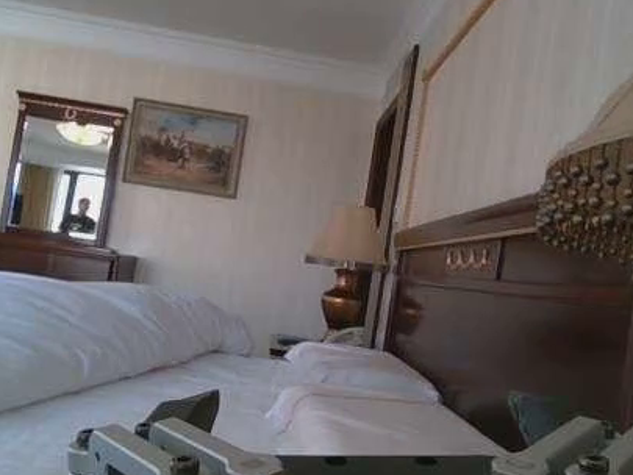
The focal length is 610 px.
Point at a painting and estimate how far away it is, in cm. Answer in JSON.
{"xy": [182, 147], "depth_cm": 430.8}
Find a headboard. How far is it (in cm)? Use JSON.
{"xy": [497, 313], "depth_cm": 146.1}
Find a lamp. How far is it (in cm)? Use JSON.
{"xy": [349, 246], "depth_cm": 300.6}
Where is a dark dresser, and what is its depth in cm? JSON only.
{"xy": [50, 257], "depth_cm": 376.3}
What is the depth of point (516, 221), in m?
1.40
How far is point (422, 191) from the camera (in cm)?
267.8
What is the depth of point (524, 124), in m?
1.58
